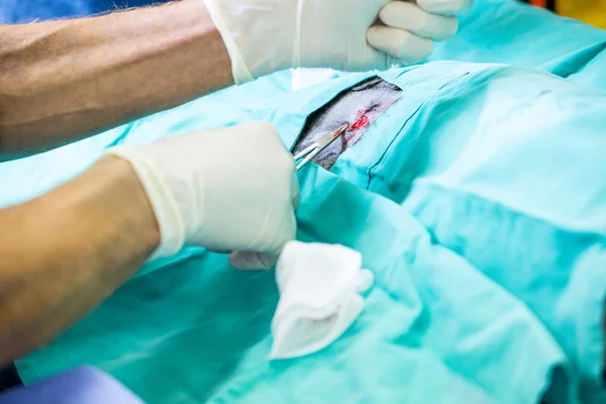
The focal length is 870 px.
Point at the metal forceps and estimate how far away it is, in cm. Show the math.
Pixel: (318, 146)
Endpoints: (297, 163), (348, 124)
Span in the image = √((348 - 297)² + (163 - 124)²) = 64 px
Actual span ≈ 5.3 cm
Depth = focal length · actual span / span in the image = 870 · 5.3 / 64 = 72.0 cm
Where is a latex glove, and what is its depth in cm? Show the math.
Pixel: (221, 191)
Endpoints: (110, 153), (294, 215)
Span in the image = √((294 - 110)² + (215 - 153)²) = 194 px
Actual span ≈ 13.3 cm
Depth = focal length · actual span / span in the image = 870 · 13.3 / 194 = 59.6 cm
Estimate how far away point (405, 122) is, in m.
0.68
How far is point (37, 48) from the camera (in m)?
0.71
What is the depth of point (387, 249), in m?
0.61
